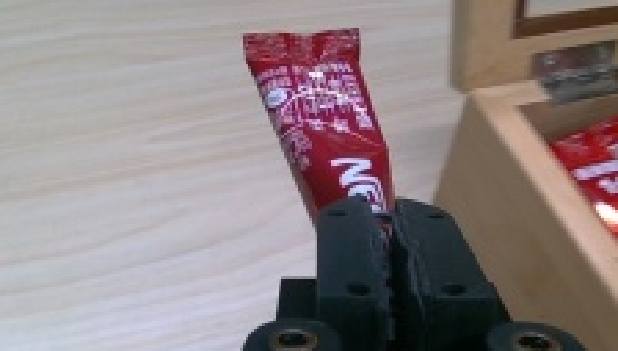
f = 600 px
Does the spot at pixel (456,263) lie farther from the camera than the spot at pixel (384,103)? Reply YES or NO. NO
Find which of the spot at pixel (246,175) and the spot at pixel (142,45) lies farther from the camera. the spot at pixel (142,45)
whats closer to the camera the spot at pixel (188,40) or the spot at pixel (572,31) the spot at pixel (572,31)
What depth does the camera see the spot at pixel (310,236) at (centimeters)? 25.9 cm
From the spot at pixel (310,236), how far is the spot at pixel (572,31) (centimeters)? 13.0 cm
